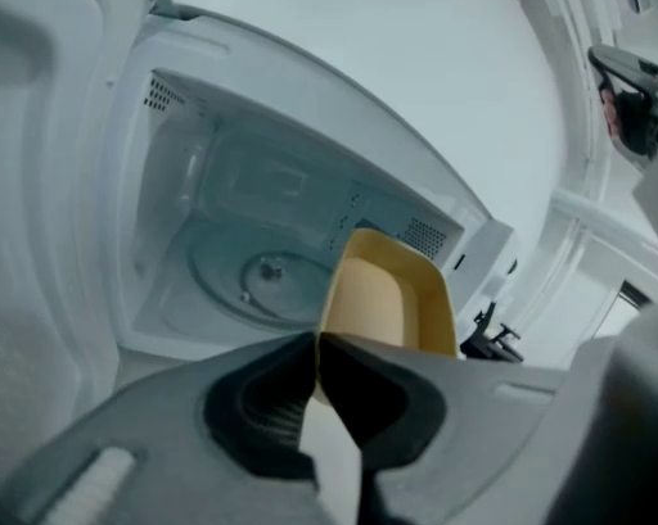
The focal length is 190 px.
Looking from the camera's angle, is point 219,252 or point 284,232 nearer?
point 219,252

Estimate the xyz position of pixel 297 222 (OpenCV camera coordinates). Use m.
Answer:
(-0.075, -0.095, 0.451)

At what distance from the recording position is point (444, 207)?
0.18 meters

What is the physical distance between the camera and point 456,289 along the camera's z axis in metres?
0.26

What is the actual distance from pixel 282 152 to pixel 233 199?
0.15 meters

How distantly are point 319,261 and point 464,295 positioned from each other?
28.2cm

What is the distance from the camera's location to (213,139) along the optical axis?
0.29 m

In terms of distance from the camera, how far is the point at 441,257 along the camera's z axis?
239 mm

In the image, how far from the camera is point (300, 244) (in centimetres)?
44.7

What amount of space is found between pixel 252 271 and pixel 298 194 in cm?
21.7

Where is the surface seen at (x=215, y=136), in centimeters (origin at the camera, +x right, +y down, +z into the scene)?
(-21.7, -24.2, 28.9)

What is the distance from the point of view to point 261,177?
0.37 m

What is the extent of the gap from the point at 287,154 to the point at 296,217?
14.6 centimetres

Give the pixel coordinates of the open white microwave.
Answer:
(188, 168)

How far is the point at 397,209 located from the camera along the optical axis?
31.6cm

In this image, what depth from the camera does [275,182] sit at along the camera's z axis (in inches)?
15.29

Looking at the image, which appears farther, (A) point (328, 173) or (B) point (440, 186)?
(A) point (328, 173)

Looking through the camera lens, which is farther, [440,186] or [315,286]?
[315,286]

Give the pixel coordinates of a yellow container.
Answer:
(386, 297)
